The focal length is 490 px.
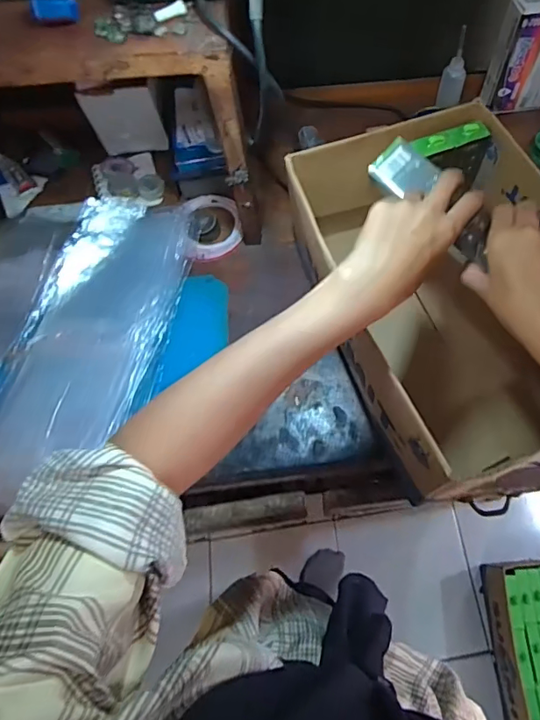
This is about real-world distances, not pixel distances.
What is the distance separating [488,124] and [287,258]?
0.307m

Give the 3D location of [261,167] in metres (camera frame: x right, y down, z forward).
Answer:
(-0.013, -0.278, 0.670)

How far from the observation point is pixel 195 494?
54.5 centimetres

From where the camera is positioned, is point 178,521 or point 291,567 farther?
point 291,567

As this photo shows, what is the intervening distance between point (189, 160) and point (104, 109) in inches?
5.59

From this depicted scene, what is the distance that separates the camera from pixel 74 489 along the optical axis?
1.030 feet

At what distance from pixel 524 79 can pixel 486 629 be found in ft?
3.629

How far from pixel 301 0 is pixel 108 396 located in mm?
628

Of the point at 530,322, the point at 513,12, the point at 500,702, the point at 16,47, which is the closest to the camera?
the point at 530,322

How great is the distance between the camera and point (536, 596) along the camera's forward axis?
1.019 m

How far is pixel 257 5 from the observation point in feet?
1.059

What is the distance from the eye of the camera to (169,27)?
37.8cm

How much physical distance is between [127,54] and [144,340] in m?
0.318

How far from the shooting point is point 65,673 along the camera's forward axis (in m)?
0.257

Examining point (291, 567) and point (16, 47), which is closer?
point (16, 47)

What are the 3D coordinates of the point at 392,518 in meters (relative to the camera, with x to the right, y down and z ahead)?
(0.296, 0.357, 1.228)

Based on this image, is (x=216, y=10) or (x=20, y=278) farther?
(x=20, y=278)

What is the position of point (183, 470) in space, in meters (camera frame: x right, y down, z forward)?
(-0.053, 0.066, 0.348)

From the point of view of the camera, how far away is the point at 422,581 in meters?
1.193

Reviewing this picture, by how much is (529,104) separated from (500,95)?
61 mm

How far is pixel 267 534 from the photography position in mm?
1241

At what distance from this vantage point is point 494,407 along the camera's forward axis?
0.539 meters

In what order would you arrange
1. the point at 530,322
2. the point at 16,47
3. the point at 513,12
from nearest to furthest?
the point at 530,322 → the point at 16,47 → the point at 513,12
